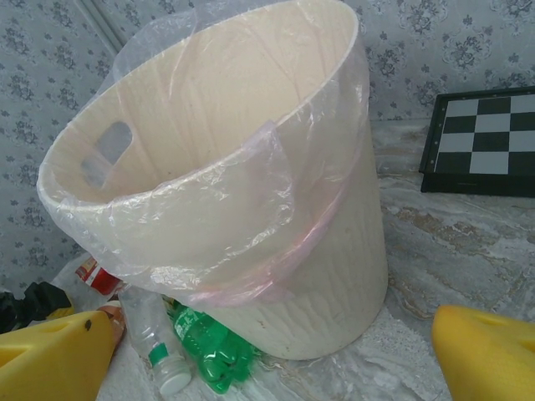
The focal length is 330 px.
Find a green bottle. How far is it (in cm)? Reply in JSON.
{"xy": [223, 357], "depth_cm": 35.2}
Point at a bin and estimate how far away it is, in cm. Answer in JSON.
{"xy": [214, 177], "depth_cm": 15.5}
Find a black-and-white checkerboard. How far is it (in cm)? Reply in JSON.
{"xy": [487, 138], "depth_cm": 43.4}
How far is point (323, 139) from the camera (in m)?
0.171
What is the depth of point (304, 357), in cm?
36.1
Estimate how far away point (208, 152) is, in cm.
42.0
